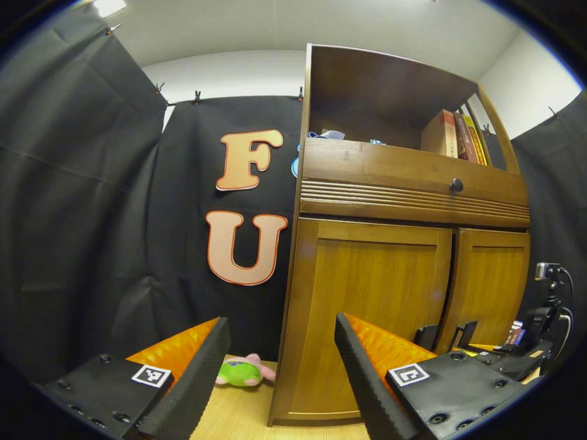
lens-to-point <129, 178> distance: 0.696m.
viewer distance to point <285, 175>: 0.863m.
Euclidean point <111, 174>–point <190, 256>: 0.484m.
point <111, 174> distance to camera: 0.597m.
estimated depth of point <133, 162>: 0.713m.
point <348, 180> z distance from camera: 0.348m.
